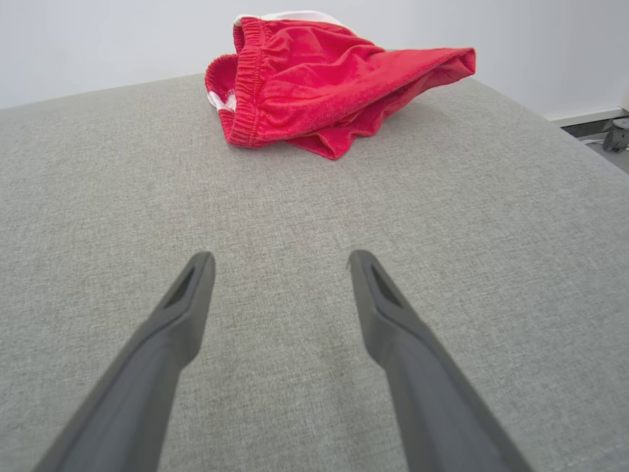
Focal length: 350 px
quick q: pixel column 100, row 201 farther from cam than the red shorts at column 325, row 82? No
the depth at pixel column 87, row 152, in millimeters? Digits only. 246
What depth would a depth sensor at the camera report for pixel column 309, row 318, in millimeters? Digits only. 165
